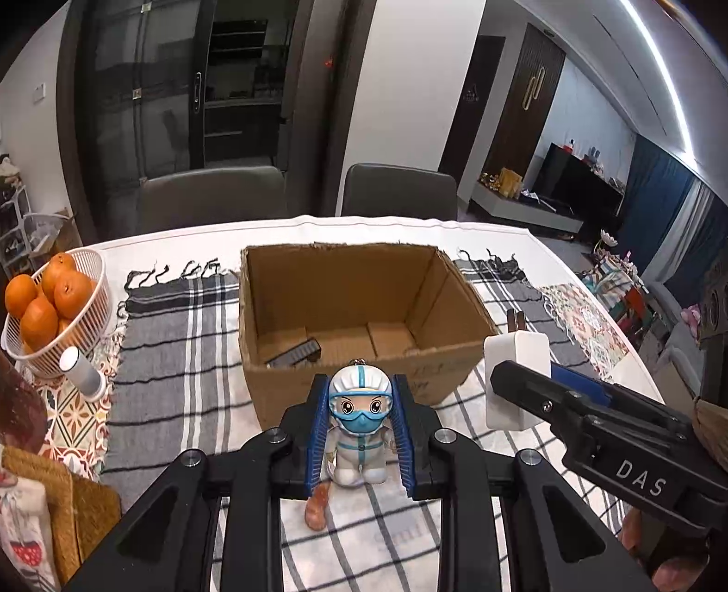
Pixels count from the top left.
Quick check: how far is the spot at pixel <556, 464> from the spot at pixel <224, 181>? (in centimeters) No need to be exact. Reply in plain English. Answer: Best guess: 83 centimetres.
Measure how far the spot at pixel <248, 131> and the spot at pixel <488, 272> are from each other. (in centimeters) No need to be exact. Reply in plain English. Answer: My estimate is 312 centimetres.
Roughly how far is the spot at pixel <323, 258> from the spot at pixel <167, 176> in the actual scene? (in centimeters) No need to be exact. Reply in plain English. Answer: Straight line: 51 centimetres.
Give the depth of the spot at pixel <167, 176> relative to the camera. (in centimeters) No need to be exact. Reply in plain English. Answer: Close to 50 centimetres.
